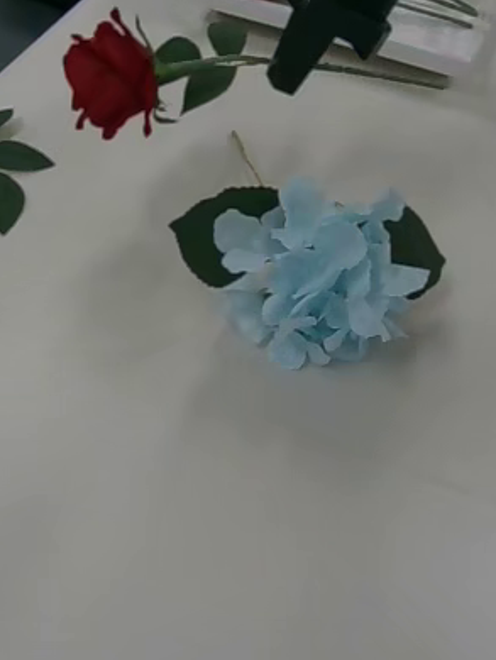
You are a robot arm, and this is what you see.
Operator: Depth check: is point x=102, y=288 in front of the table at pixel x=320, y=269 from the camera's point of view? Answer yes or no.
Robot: no
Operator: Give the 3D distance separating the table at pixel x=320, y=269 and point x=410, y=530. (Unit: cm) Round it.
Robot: 18
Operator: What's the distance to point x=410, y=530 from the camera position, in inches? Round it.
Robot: 17
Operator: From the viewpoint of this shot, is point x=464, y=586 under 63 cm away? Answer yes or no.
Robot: yes
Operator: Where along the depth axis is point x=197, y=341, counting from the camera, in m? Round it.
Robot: 0.50
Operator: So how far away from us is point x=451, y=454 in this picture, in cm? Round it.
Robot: 47
